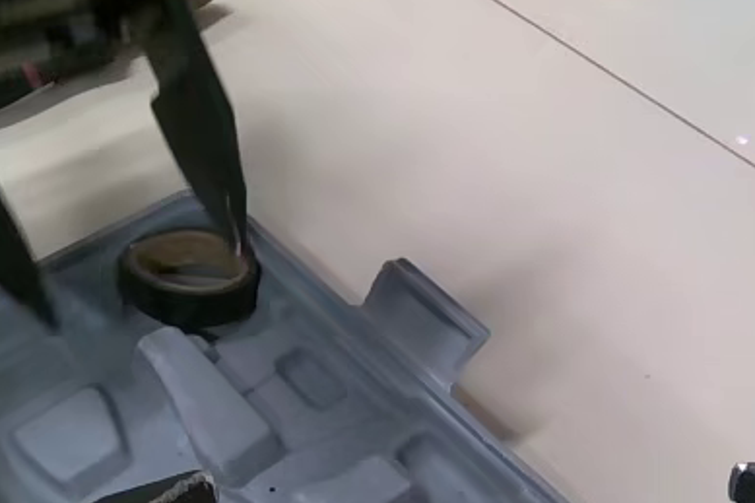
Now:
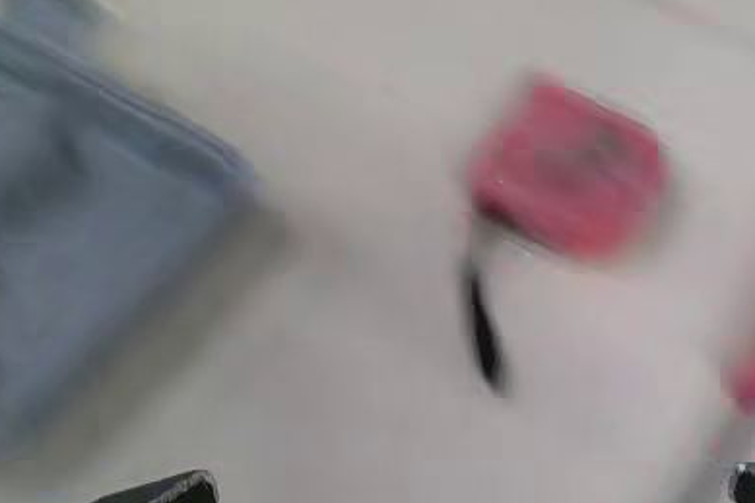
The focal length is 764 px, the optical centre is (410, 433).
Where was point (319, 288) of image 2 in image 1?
out of view
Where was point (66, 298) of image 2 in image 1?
out of view
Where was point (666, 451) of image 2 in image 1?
out of view
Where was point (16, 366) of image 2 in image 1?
out of view
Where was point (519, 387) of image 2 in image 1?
out of view
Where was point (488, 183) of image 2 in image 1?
out of view
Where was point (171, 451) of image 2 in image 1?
out of view
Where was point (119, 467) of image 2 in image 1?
out of view
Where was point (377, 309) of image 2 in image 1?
out of view
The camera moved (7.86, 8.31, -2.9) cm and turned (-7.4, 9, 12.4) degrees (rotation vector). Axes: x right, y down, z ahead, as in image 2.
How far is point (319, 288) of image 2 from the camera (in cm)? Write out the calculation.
Match in image 1: out of view, so can't triangulate
Depth by eye ~ 23.8 cm
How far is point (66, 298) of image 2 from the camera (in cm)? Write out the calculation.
Match in image 1: out of view, so can't triangulate
Depth by eye ~ 22.3 cm
